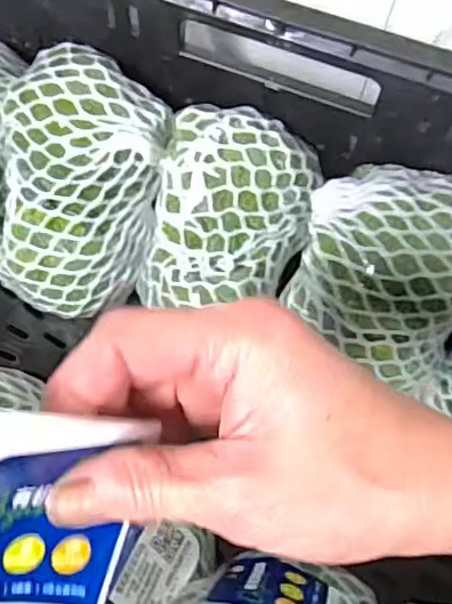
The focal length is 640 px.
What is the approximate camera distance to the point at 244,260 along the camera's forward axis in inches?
16.18

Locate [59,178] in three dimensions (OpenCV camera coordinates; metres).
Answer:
(-0.107, -0.079, 0.404)

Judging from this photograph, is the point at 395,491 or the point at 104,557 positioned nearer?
the point at 395,491

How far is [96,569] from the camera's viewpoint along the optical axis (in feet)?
0.689

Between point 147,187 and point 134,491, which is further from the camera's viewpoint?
point 147,187

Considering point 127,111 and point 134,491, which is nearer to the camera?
point 134,491

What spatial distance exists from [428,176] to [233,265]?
0.441 ft

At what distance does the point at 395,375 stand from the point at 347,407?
0.827 feet

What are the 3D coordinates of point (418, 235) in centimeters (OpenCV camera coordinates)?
(11.2, -3.9, 37.9)

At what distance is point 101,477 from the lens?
0.618 feet

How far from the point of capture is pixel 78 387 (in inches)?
7.34

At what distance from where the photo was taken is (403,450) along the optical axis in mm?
184

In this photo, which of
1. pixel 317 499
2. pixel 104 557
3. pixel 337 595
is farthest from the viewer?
pixel 337 595

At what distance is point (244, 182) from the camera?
393mm

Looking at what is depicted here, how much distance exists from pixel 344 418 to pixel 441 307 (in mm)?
230

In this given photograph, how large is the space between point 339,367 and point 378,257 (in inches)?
8.18

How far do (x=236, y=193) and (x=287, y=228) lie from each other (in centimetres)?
4.4

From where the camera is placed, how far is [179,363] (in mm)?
183

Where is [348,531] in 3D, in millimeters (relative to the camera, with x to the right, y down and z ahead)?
(33, 62, 181)

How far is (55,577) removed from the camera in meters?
0.204

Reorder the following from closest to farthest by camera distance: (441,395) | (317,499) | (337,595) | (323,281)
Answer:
(317,499) → (337,595) → (323,281) → (441,395)

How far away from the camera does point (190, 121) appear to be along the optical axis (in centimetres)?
40.7

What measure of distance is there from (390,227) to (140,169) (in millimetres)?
164
